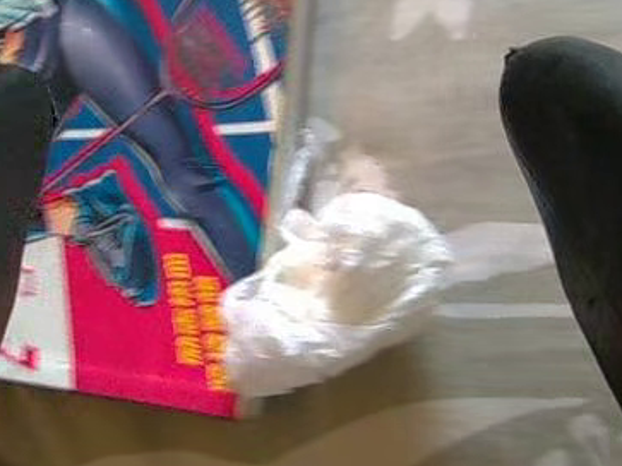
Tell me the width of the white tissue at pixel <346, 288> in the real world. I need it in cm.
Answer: about 5.1 cm
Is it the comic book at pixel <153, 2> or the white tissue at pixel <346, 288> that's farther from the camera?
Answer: the comic book
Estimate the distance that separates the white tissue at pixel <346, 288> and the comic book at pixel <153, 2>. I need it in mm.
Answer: about 108 mm
